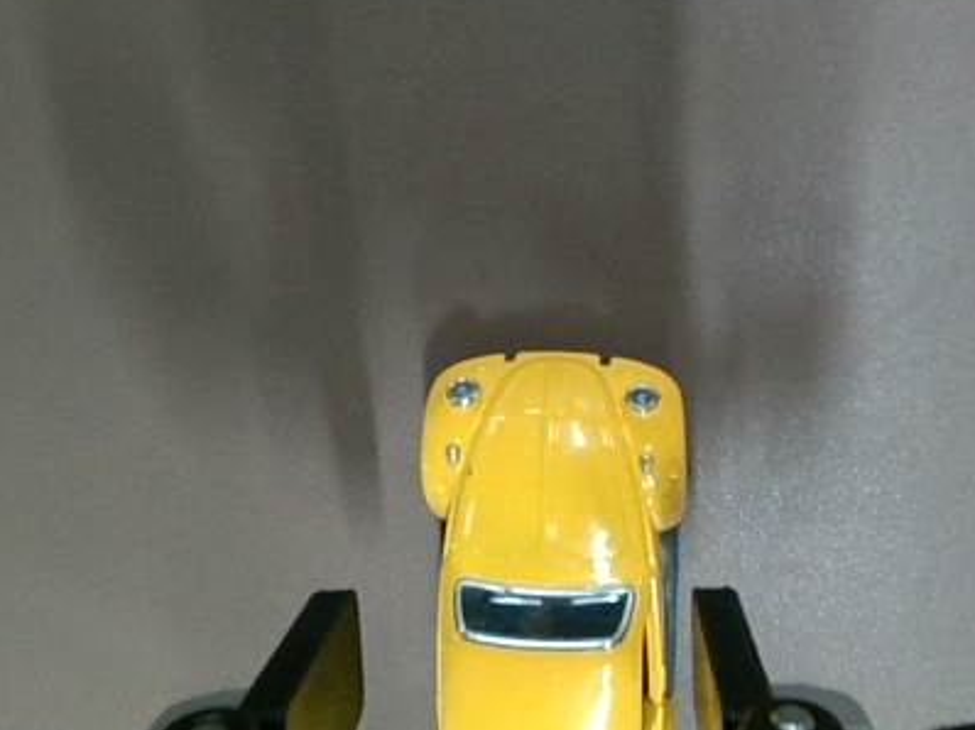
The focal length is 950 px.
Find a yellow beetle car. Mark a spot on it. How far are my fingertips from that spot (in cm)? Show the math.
Where the fingertips would meet: at (526, 628), depth ≈ 16.4 cm
Yellow beetle car: at (552, 451), depth ≈ 14.3 cm
Ahead = object depth - fingertip depth = 14.3 - 16.4 = -2.1 cm
Right of the fingertips ≈ 0.5 cm
Down from the fingertips ≈ -3.4 cm
Straight-line distance = √(ahead² + right² + down²) = √((-2.1)² + 0.5² + (-3.4)²) = 4.0 cm
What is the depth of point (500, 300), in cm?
17.1
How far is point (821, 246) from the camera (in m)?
0.165
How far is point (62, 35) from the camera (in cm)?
16.6
